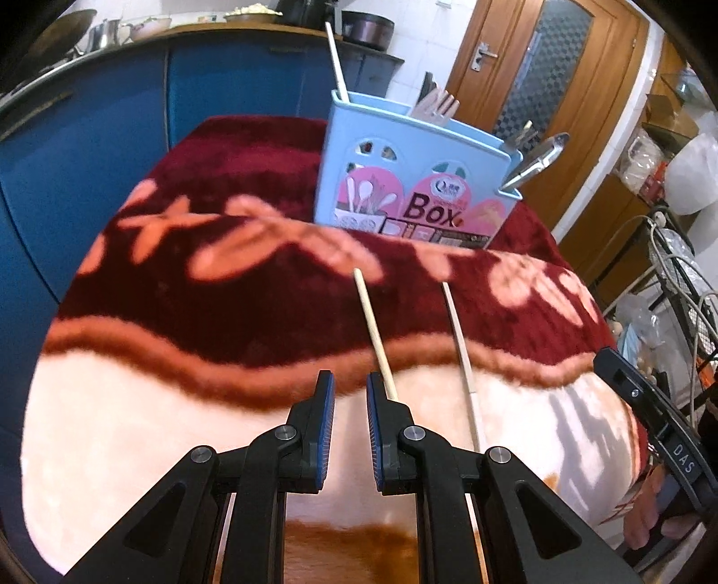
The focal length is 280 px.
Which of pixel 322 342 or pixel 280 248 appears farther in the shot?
pixel 280 248

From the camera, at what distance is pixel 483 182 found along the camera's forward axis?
19.7cm

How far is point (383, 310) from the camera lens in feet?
0.59

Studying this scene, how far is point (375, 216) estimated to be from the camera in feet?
0.73

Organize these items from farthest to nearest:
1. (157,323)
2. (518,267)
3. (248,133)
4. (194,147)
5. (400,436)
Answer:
(248,133)
(194,147)
(518,267)
(157,323)
(400,436)

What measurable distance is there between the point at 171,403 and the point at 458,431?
6.19 inches

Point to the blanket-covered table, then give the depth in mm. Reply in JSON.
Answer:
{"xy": [134, 404], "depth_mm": 106}

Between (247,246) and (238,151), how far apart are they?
7.46 inches

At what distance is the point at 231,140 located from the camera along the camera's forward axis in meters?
0.30

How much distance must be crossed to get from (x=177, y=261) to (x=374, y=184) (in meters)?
0.16

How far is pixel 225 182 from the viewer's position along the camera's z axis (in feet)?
0.80

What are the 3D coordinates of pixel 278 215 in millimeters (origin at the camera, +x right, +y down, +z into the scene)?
(-70, -86, 244)

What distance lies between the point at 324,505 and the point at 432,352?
0.361ft

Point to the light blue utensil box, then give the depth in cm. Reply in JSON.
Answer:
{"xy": [404, 179], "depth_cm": 19.4}

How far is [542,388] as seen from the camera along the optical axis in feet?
0.55

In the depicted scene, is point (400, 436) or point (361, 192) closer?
point (400, 436)

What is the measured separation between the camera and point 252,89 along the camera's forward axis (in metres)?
0.52

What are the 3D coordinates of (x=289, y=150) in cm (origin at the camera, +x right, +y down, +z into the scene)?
(-8.0, -19.9, 30.5)

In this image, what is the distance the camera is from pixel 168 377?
121 millimetres
